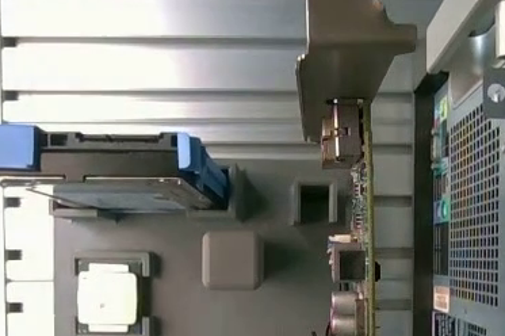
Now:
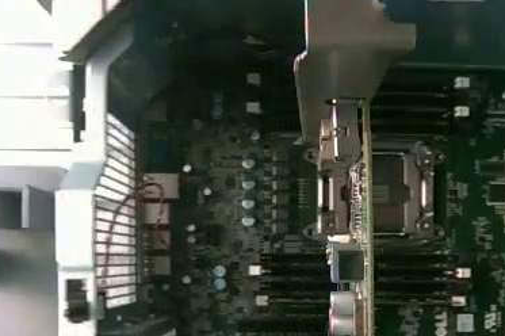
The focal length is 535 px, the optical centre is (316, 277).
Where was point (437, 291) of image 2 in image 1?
out of view
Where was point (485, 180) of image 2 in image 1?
out of view
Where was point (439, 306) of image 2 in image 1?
out of view
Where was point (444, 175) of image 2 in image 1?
out of view
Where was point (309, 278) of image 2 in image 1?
out of view
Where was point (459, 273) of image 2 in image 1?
out of view
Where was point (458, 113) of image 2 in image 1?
out of view
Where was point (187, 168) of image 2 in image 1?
hidden
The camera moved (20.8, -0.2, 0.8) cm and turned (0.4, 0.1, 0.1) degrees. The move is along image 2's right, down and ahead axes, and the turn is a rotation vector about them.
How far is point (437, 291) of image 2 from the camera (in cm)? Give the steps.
Match in image 1: out of view, so can't triangulate
Depth ~ 39.2 cm
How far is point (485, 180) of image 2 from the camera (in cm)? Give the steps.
Match in image 1: out of view, so can't triangulate
Depth ~ 39.4 cm
